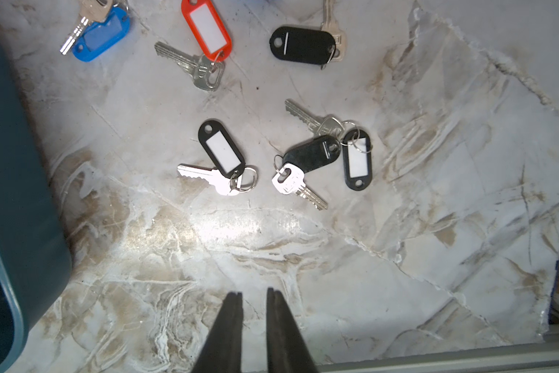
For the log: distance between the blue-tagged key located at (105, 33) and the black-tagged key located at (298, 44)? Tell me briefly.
Straight line: 138 mm.
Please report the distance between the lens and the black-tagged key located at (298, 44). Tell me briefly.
It's roughly 181 mm from the lens.
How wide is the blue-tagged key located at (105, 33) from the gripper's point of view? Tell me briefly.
I'd estimate 20 mm.
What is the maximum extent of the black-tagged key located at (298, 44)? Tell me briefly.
I'd put the black-tagged key located at (298, 44) at 48 mm.
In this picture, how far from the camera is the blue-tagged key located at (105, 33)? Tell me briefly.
Roughly 176 mm.
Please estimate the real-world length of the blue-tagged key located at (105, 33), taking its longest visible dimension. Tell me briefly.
I'd say 48 mm.
